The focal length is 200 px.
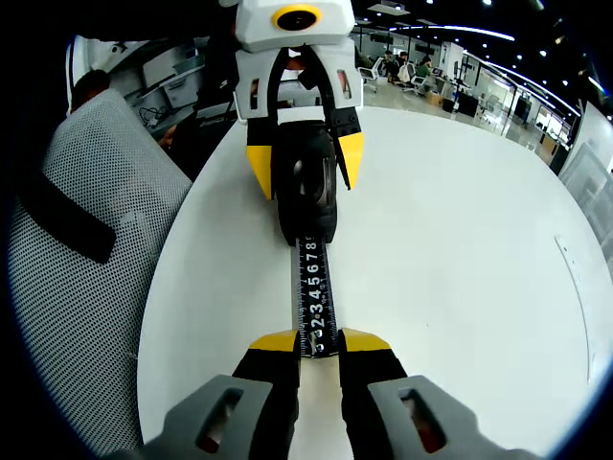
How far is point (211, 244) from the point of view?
7.00 inches

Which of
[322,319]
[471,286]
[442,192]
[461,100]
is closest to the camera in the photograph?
[322,319]

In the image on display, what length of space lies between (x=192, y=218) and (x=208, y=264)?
75mm

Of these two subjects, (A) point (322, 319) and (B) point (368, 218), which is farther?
(B) point (368, 218)

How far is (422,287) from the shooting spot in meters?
0.142

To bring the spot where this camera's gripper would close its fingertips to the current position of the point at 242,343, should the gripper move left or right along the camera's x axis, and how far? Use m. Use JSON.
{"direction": "left", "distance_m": 0.054}

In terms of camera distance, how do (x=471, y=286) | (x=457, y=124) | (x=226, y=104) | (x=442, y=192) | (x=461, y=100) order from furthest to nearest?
(x=461, y=100), (x=226, y=104), (x=457, y=124), (x=442, y=192), (x=471, y=286)

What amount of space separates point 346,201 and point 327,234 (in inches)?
2.41

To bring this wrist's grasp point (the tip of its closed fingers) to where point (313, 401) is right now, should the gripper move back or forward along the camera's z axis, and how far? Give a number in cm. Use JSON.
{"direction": "back", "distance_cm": 2.8}

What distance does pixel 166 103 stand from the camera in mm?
879

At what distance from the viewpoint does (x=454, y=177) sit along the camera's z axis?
0.772 feet

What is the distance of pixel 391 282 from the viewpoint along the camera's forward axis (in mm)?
148

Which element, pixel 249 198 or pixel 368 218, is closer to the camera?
pixel 368 218

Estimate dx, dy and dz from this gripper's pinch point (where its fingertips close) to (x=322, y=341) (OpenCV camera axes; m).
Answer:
(0.001, 0.000, -0.019)

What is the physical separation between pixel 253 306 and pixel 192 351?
0.064 metres

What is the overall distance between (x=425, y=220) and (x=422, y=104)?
13.318 feet

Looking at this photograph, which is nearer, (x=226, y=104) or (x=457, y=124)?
(x=457, y=124)

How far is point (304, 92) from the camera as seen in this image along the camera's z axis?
2.622 feet

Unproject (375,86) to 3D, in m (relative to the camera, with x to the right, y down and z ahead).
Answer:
(1.346, -3.213, 3.376)

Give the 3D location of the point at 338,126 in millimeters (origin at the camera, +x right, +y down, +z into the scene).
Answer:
(20, -85, 143)

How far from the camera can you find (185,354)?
0.371 ft

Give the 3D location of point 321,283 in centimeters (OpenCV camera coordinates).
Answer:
(0.5, 3.1, 13.2)

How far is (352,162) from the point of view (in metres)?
0.159

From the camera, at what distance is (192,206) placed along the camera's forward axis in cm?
21.5

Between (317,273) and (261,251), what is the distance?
0.060 meters

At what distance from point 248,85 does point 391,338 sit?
0.706ft

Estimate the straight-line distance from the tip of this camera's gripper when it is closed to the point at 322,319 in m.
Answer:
0.015
